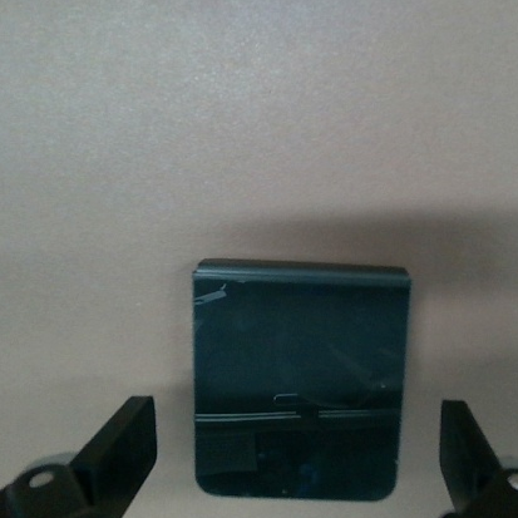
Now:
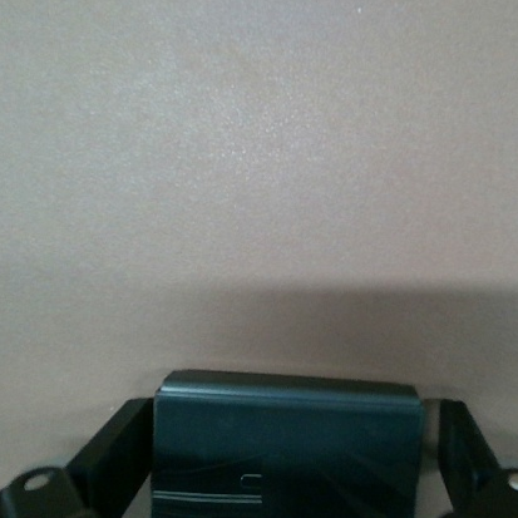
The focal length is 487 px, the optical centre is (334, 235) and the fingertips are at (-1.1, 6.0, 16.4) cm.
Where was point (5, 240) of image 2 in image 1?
[26, 175]
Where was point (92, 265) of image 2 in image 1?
[101, 187]
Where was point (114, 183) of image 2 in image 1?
[107, 115]
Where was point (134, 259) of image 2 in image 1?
[136, 179]
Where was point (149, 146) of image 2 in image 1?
[132, 78]
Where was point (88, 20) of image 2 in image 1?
out of view
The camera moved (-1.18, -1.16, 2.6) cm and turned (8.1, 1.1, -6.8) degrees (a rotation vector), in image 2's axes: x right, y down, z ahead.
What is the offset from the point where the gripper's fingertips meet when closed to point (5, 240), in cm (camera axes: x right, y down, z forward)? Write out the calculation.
Match in image 1: (26, 175)
Lens distortion: small
Corrected for the turn = (26, 175) rotated by (-8.1, -1.1, 6.8) degrees = (22, 207)
Parallax in y = 207 - 240 = -33 px
Pixels from centre = 207 - 235 = -28 px
Depth = (focal length · move down - pixels from centre · move ahead) / parallax = (487 · (-1.16) - (-28) · 2.6) / (-33) = (-564.92 - (-72.8)) / (-33) = -492.12 / (-33) = 14.9 cm
Right of the camera = (x - centre x) · depth / focal length = (5 - 334) · 14.9 / 487 = -10.1 cm
Down from the camera = (y - centre y) · depth / focal length = (240 - 235) · 14.9 / 487 = 0.2 cm
From the fingertips = (right, down, depth) - fingertips = (-10.1, 0.2, 14.9) - (-1.1, 6.0, 16.4) = (-9.0, -5.8, -1.5) cm
Would closing now pinch that exact spot? no
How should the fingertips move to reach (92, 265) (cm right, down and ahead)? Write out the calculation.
Match in image 1: (101, 187)
Lens distortion: small
Corrected for the turn = (101, 187) rotated by (-8.1, -1.1, 6.8) degrees = (95, 228)
Parallax in y = 228 - 265 = -37 px
Pixels from centre = 228 - 235 = -7 px
Depth = (focal length · move down - pixels from centre · move ahead) / parallax = (487 · (-1.16) - (-7) · 2.6) / (-37) = (-564.92 - (-18.2)) / (-37) = -546.72 / (-37) = 14.8 cm
Right of the camera = (x - centre x) · depth / focal length = (92 - 334) · 14.8 / 487 = -7.4 cm
Down from the camera = (y - centre y) · depth / focal length = (265 - 235) · 14.8 / 487 = 0.9 cm
From the fingertips = (right, down, depth) - fingertips = (-7.4, 0.9, 14.8) - (-1.1, 6.0, 16.4) = (-6.3, -5.1, -1.6) cm
Would closing now pinch that exact spot? no
